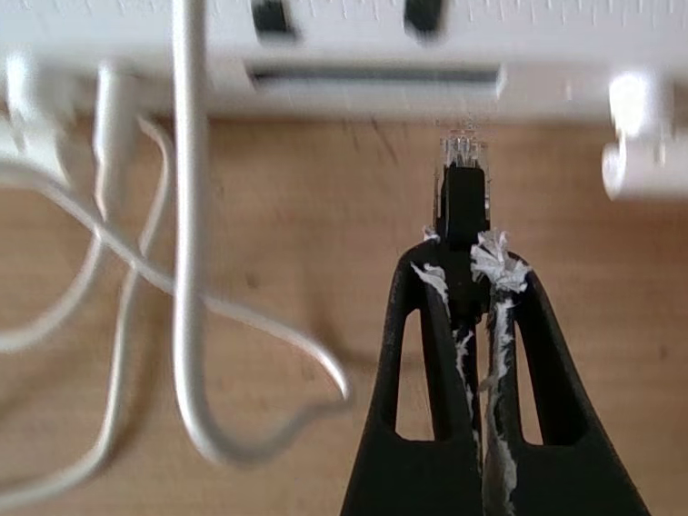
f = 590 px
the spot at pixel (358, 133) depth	6.4 inches
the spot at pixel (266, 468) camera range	5.9 inches
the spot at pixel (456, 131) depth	6.3 inches
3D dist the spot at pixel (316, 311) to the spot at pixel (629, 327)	3.2 inches
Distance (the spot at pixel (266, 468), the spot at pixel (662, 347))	4.2 inches
